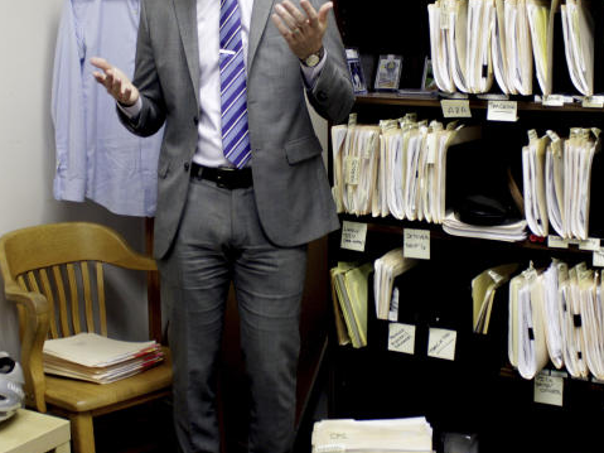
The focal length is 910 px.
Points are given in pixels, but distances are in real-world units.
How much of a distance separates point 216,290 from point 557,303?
0.89 metres

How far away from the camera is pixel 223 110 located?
7.66 feet

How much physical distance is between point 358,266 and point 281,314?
0.37 m

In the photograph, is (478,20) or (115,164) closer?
(478,20)

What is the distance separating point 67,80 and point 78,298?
765 mm

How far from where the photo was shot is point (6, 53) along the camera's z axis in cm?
286

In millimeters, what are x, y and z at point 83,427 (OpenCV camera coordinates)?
(-592, 543, 2497)

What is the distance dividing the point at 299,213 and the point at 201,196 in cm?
26

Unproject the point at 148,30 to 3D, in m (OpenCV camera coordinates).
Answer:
(-0.42, -0.53, 2.44)

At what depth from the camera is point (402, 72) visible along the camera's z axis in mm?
2793

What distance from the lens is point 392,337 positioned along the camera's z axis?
2.62 metres

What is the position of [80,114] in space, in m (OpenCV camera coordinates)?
(-0.70, -0.36, 2.87)

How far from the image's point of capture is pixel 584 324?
7.61 feet

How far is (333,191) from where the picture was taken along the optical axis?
2619 millimetres

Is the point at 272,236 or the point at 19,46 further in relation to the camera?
the point at 19,46

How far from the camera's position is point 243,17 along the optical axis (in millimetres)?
2346

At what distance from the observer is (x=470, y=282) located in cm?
259

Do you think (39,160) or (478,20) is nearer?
(478,20)

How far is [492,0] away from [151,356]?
1.41 meters

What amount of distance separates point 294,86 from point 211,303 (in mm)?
621

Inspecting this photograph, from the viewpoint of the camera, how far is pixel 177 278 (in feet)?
7.97
